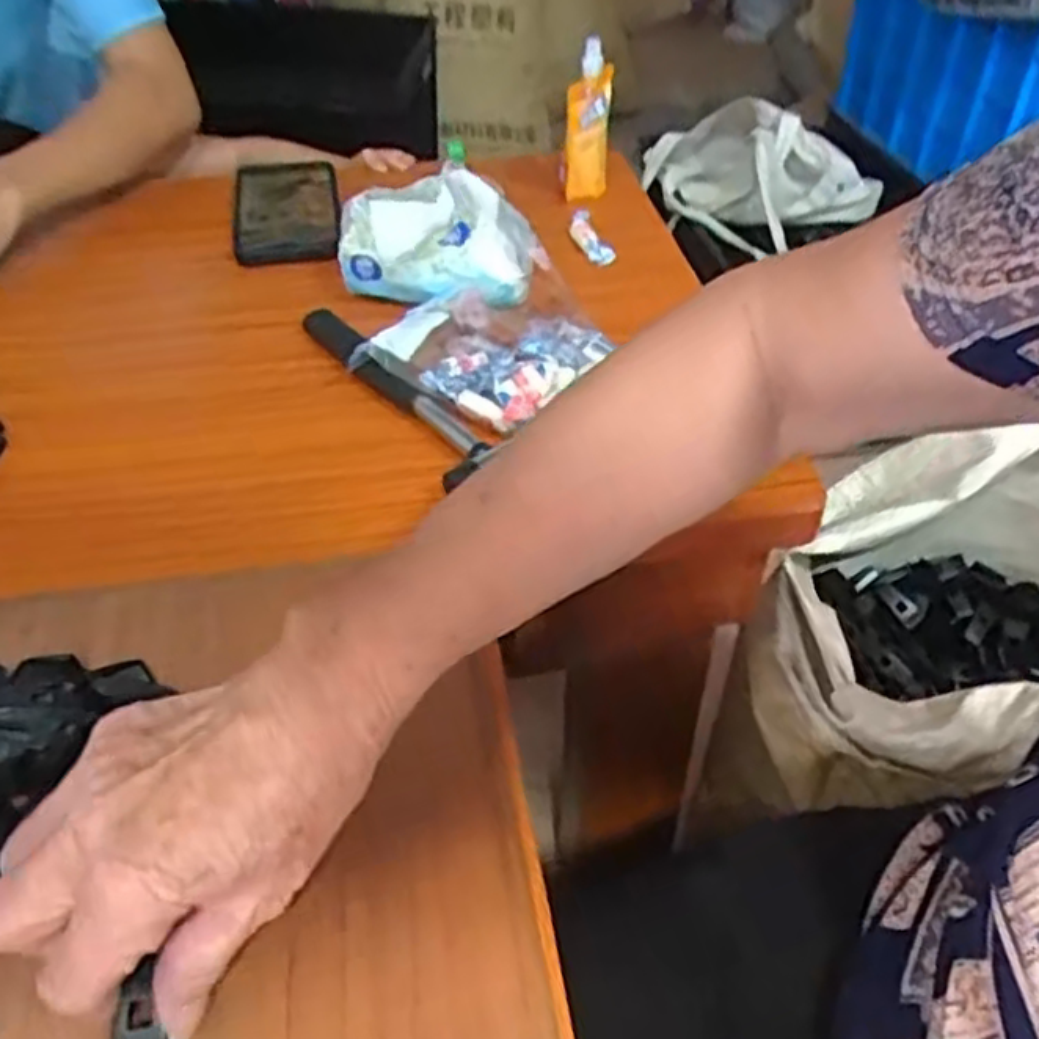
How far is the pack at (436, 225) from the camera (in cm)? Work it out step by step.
Edge pixels: (339, 239), (538, 239)
Physical size across the view ≈ 13.5 cm
Size in pixels = 538 − 339 = 199 px
Focal length ≈ 970 px
Distance = focal length × physical size / size in pixels = 970 × 13.5 / 199 = 65.8 cm
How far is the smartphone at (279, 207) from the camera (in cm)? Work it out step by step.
Edge pixels: (232, 214), (340, 214)
Physical size across the view ≈ 8.5 cm
Size in pixels = 340 − 232 = 108 px
Distance = focal length × physical size / size in pixels = 970 × 8.5 / 108 = 76.3 cm
